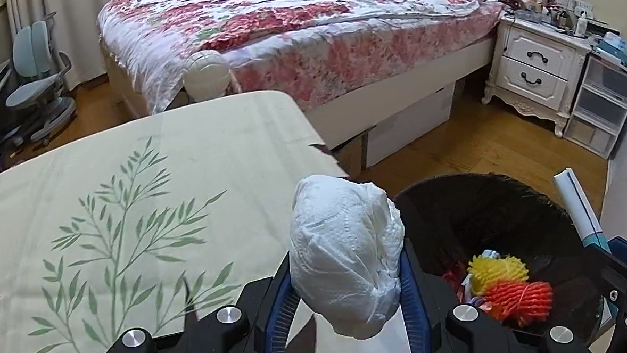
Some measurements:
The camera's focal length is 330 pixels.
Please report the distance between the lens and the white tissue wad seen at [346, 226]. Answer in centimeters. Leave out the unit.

9.5

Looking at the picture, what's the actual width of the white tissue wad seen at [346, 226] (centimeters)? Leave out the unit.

3.4

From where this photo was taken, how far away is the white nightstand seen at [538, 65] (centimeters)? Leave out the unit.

147.8

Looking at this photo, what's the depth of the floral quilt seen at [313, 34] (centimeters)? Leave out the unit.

75.4

